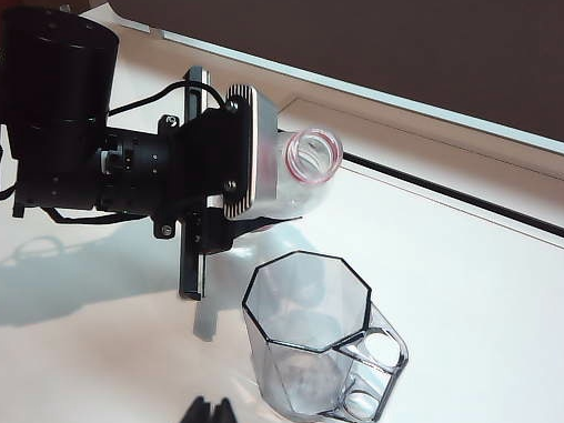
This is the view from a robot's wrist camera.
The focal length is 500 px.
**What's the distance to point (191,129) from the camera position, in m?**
~0.32 metres.

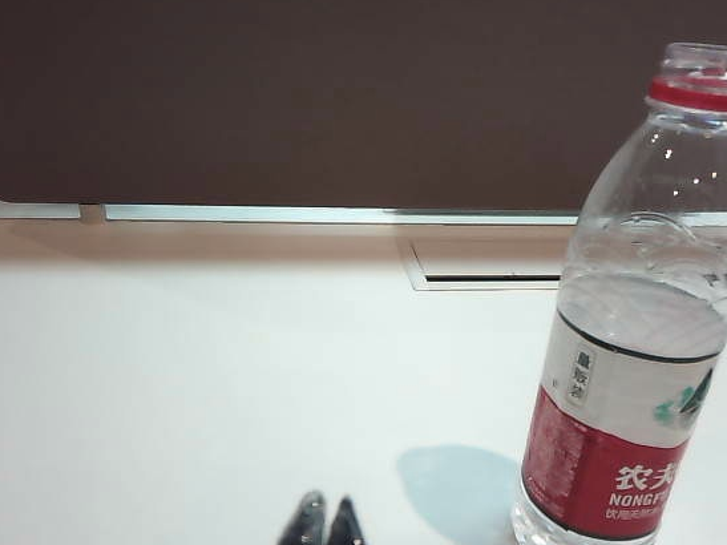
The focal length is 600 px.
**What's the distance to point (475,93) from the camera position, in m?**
~0.60 metres.

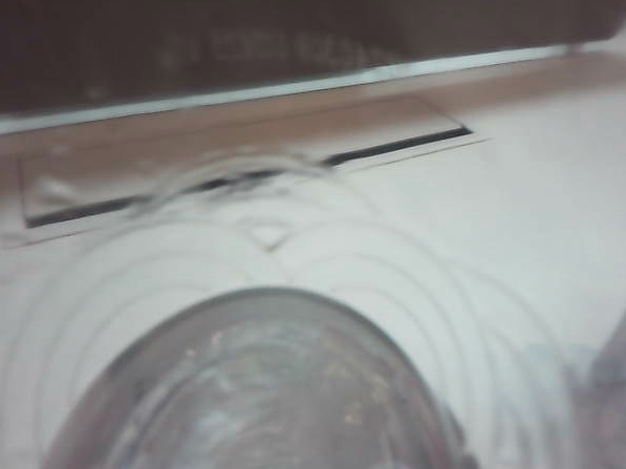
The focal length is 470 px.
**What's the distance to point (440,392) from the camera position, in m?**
~0.23 metres.

